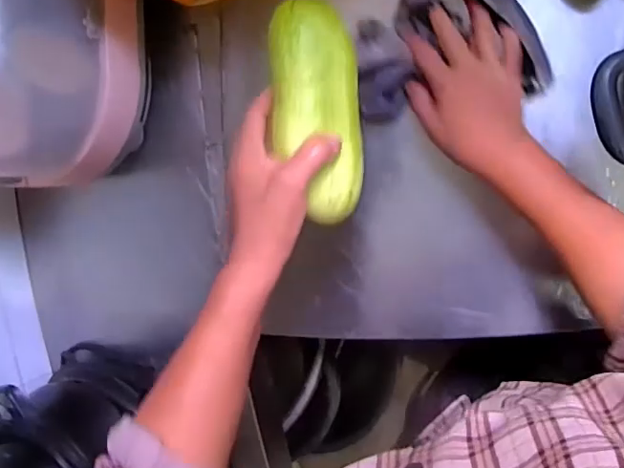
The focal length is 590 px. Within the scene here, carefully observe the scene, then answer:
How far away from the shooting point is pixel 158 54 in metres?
0.66

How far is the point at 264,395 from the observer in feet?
2.43

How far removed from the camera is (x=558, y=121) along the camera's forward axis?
1.761 feet

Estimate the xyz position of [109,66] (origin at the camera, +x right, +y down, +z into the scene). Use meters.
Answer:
(-0.209, -0.157, 0.554)

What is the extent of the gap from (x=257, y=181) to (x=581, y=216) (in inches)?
9.77

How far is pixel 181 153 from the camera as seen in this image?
2.177 feet

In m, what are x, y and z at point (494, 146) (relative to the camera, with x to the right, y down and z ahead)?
(0.155, -0.072, 0.481)

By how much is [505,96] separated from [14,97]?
19.94 inches

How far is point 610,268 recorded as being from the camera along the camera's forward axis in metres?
0.39

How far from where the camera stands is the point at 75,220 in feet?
2.43

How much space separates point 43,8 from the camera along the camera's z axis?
0.53 metres

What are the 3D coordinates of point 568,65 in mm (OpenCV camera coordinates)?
(253, -160, 523)

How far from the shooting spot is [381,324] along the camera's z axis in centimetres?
67.0

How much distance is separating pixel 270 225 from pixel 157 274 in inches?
12.91

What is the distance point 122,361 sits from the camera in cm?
73.8
